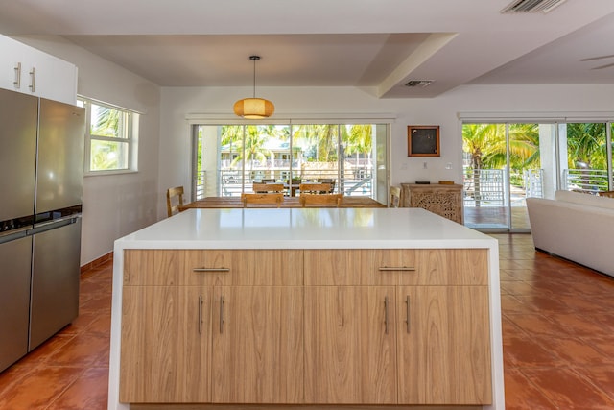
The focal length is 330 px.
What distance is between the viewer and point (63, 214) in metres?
2.12

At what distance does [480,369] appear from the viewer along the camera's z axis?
1.28 meters

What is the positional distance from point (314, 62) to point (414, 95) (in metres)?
1.87

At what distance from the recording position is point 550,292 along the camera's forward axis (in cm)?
292

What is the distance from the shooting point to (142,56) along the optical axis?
3.93 m

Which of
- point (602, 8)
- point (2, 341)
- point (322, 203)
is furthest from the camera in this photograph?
point (322, 203)

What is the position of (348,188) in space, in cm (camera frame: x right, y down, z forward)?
(77, -30, 611)

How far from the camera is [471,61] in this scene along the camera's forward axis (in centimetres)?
348

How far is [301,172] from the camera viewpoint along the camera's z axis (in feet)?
19.2

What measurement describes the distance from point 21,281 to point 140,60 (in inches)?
127

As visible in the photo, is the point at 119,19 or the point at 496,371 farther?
the point at 119,19

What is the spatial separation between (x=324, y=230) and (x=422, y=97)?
4576mm

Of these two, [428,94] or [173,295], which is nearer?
[173,295]

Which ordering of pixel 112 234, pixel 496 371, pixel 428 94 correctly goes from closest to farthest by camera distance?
pixel 496 371
pixel 112 234
pixel 428 94

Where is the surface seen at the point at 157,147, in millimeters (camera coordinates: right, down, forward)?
(-2414, -932, 5328)

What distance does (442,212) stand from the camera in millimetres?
5043

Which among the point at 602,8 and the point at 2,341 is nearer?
the point at 2,341

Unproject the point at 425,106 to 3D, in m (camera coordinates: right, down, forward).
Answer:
(1.93, -1.61, 5.37)

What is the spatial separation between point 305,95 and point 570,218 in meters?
3.87

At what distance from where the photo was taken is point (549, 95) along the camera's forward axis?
17.6 ft

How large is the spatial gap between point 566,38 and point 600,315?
9.25 feet

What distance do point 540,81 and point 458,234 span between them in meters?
5.22

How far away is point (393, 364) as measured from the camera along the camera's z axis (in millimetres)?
1294
